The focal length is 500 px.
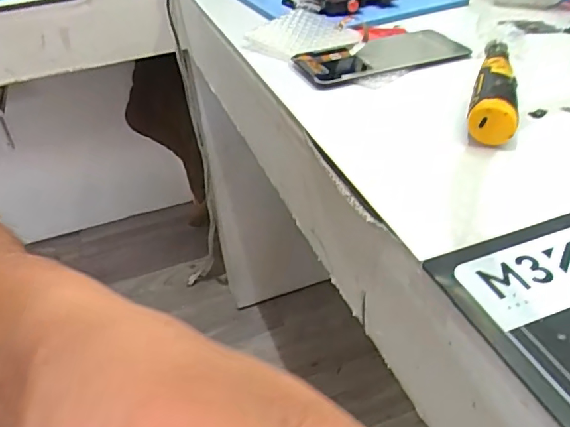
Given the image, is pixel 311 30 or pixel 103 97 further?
pixel 103 97

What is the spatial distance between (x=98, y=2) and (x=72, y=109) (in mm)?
562

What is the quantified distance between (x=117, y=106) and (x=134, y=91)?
0.515 feet

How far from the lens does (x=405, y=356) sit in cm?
30.9

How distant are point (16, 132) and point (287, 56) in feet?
3.302

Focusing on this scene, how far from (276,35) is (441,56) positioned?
178mm

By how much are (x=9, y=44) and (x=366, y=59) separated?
554 millimetres

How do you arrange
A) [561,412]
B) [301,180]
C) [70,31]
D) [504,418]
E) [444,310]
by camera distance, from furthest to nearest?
[70,31] → [301,180] → [444,310] → [504,418] → [561,412]

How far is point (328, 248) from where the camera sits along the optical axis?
16.21 inches

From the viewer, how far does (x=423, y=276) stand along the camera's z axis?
266mm

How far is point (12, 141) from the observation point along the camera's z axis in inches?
50.00

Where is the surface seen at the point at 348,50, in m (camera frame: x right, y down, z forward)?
(0.060, -0.155, 0.479)

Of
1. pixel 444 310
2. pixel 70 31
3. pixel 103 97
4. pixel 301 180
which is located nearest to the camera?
pixel 444 310

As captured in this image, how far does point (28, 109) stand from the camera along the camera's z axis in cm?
123.8

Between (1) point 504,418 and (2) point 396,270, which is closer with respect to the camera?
(1) point 504,418

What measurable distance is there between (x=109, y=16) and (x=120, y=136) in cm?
58.5

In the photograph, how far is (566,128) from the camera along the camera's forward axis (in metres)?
0.369

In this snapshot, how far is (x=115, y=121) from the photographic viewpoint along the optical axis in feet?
4.350

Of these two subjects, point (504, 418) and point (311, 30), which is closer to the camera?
point (504, 418)

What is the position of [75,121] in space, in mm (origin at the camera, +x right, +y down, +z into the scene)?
(-533, -234, 1288)

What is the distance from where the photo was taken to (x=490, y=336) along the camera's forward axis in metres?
0.225

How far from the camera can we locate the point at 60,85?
1.233 meters

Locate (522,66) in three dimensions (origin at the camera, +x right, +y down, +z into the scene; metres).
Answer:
(0.219, -0.136, 0.466)
